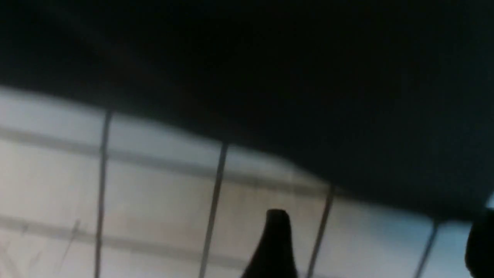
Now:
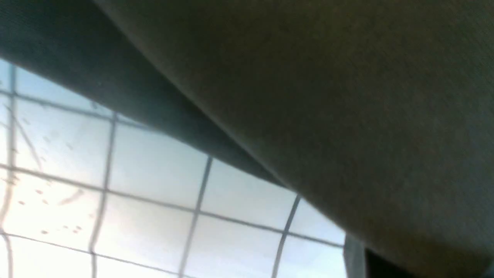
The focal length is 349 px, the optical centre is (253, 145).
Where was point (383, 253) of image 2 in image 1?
on the gripper
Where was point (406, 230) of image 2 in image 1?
on the gripper
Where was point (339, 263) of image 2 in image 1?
out of view
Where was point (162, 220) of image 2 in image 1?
out of view
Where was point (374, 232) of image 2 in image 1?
on the gripper
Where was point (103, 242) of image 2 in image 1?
out of view
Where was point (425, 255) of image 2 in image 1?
on the gripper
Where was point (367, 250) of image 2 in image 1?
on the gripper
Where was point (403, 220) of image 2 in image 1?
on the gripper
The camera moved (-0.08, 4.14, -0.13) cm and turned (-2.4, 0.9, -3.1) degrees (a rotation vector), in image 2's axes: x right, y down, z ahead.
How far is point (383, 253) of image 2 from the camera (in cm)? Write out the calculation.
Same point in image 1: it moves with the camera, so can't triangulate
Estimated depth ≈ 8.4 cm
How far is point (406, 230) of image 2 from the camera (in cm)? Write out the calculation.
Same point in image 1: it moves with the camera, so can't triangulate
Estimated depth ≈ 9.2 cm
